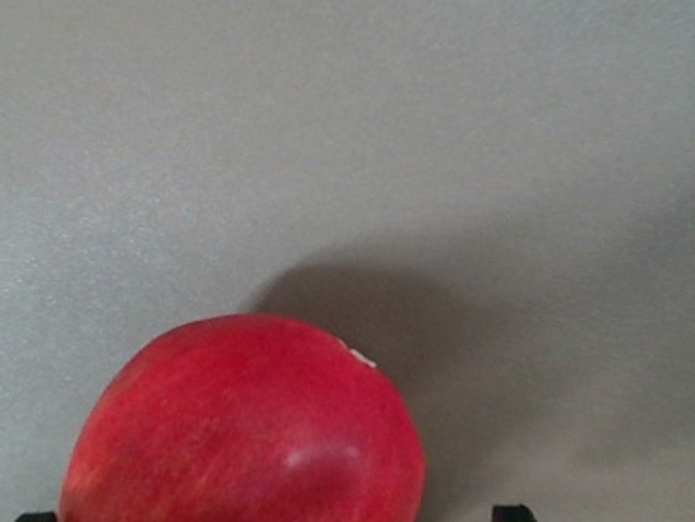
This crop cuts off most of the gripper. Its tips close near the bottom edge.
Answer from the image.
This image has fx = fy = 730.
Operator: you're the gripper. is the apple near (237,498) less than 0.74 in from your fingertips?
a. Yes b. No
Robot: b. No
